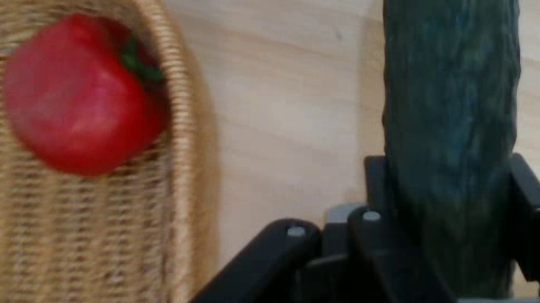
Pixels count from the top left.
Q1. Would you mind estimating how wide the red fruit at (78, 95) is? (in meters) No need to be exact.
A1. Approximately 0.07 meters.

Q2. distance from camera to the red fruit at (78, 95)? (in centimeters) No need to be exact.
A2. Approximately 30 centimeters.

